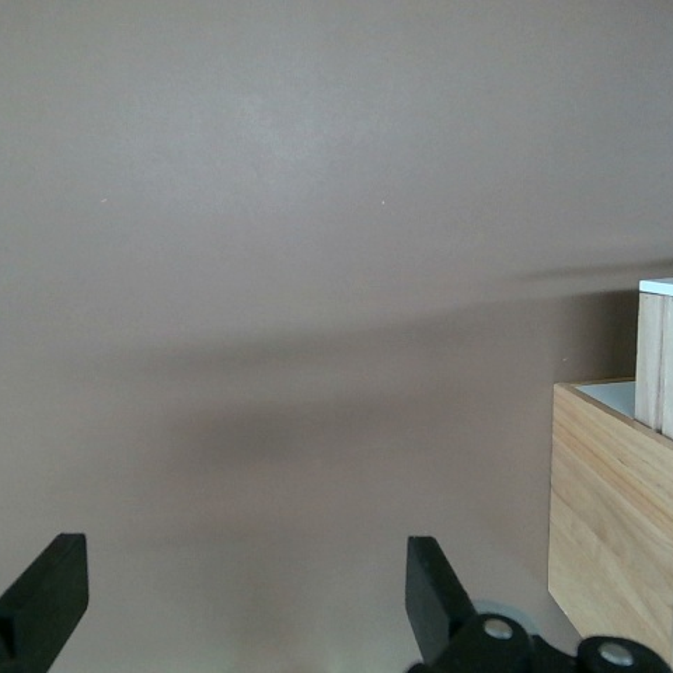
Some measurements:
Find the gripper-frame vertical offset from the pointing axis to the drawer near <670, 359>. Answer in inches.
Up by 1.0 inches.
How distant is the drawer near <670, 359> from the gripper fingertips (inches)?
Around 16.1 inches.
